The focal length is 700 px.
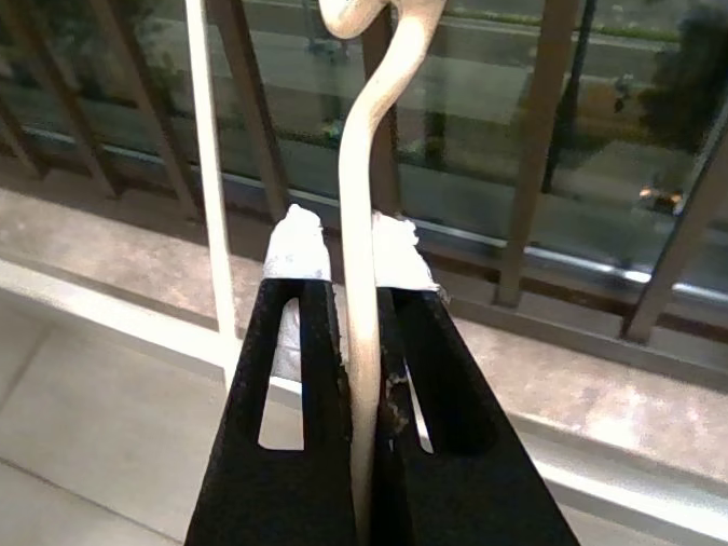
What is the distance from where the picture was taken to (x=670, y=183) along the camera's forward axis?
623mm

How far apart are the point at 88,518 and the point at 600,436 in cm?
73.6

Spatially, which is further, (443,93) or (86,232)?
(86,232)

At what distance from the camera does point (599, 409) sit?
760mm

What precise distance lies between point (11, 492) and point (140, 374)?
270mm

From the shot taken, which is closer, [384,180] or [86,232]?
[384,180]

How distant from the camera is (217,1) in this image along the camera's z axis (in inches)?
22.50

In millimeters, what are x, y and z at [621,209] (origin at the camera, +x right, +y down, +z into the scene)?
(238, -59, 683)

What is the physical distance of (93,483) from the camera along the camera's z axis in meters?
1.04

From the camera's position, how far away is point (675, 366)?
2.459 feet

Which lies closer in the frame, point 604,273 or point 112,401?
point 604,273

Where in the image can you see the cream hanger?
(356, 152)

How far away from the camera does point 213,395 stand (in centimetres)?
110.0

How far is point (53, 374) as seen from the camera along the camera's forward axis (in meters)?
1.14

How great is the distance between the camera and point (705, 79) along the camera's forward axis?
519mm

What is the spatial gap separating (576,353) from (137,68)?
0.55 metres

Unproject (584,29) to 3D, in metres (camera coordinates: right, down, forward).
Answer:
(0.154, -0.173, 0.512)

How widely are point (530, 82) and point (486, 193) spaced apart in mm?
166
